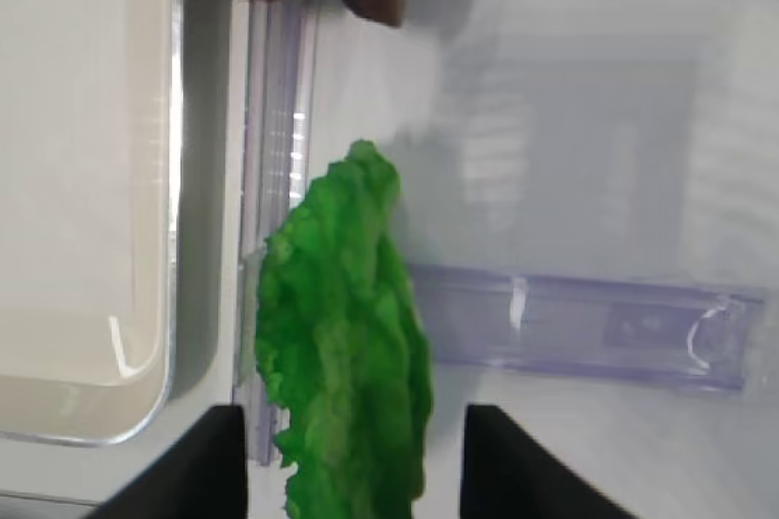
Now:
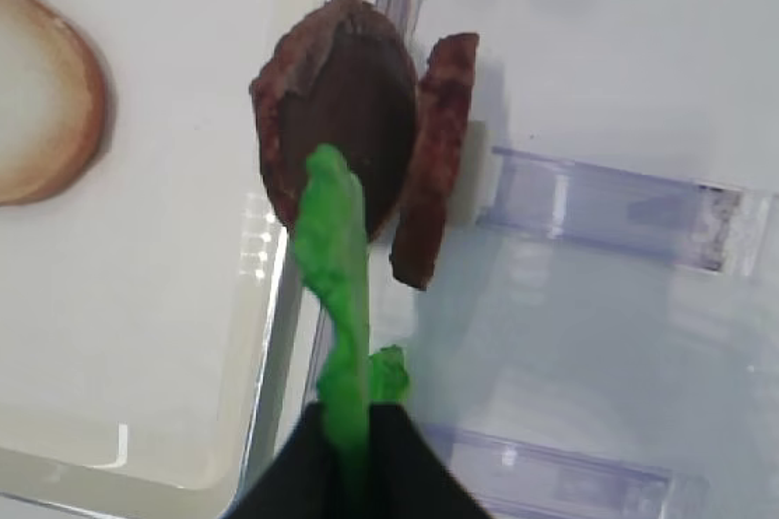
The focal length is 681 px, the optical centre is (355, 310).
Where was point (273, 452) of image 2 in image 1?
[214, 326]
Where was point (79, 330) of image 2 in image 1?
out of view
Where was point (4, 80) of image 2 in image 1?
out of view
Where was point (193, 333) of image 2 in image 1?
[74, 169]
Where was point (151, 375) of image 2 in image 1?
[27, 237]
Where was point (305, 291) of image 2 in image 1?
[225, 89]
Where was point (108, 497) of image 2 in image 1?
out of view
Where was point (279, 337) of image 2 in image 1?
[196, 162]
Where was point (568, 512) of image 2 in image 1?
[624, 362]
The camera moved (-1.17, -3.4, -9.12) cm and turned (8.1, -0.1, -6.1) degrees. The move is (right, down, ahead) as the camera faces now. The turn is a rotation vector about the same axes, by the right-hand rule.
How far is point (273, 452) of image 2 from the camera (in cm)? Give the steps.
Same point in image 1: (214, 326)
Lens distortion: small
With the camera's turn undone = (214, 326) rotated by (-8.1, 0.1, 6.1) degrees = (207, 408)
Shift in x = 207 - 273 = -66 px
Pixels from centre = 207 - 355 = -148 px
Depth = (focal length * move right - pixels from centre * move ahead) / shift = (681 * (-1.17) - (-148) * (-9.12)) / (-66) = (-796.77 - 1349.76) / (-66) = -2146.53 / (-66) = 32.5 cm
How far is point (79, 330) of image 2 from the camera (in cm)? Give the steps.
Same point in image 1: out of view, so can't triangulate
Depth by eye ≈ 32.3 cm
